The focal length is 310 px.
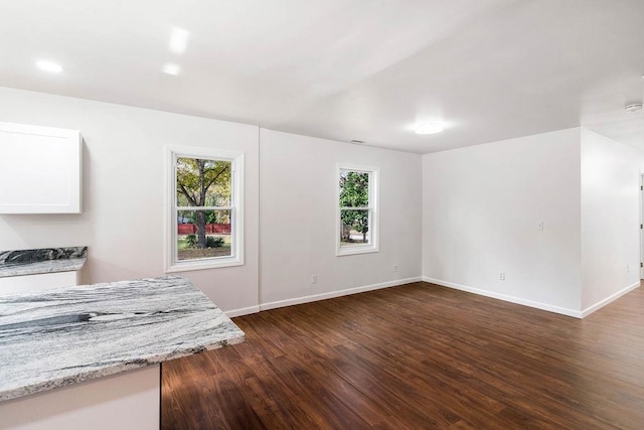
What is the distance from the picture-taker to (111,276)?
126 inches

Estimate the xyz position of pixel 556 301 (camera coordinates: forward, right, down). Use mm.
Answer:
(4133, 3150, 1160)

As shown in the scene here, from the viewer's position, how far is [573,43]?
1.98 m

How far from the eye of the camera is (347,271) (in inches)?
197

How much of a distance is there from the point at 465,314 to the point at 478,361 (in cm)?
132

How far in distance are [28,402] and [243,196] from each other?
10.4ft

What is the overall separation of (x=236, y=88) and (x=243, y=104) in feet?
1.43

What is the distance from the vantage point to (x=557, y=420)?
2023mm

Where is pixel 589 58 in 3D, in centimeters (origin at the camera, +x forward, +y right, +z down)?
(218, 189, -110)

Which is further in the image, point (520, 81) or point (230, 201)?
point (230, 201)

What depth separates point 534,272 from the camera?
14.3 ft

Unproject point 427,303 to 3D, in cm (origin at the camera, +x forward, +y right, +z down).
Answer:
(455, 155, 131)

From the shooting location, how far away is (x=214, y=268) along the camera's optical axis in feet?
12.4

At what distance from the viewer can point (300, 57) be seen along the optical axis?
87.0 inches

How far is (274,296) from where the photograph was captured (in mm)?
4285

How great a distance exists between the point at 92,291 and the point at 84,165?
1944 mm

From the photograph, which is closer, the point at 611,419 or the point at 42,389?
the point at 42,389

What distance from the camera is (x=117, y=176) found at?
10.6 ft

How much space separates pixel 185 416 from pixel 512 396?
2341mm

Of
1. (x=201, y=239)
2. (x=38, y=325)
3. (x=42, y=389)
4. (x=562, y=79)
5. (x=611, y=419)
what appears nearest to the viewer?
(x=42, y=389)

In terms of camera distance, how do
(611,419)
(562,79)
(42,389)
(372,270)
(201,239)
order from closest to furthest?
(42,389), (611,419), (562,79), (201,239), (372,270)

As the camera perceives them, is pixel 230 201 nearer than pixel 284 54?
No

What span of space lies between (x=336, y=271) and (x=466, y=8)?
3845 mm
